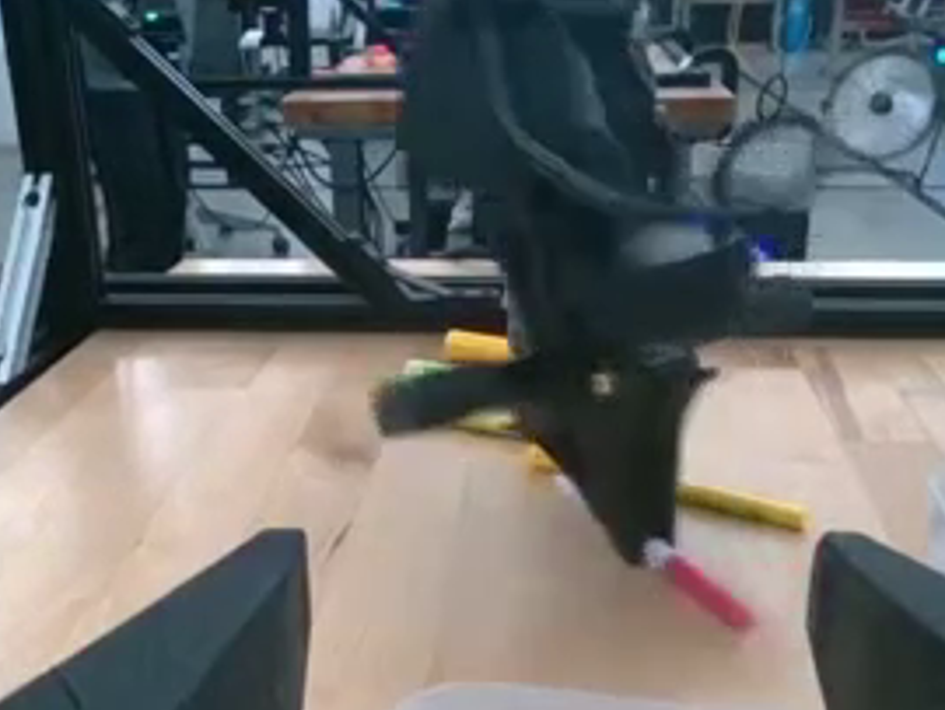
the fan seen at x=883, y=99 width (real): 0.36 m
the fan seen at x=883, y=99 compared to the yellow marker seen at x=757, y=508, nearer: The yellow marker
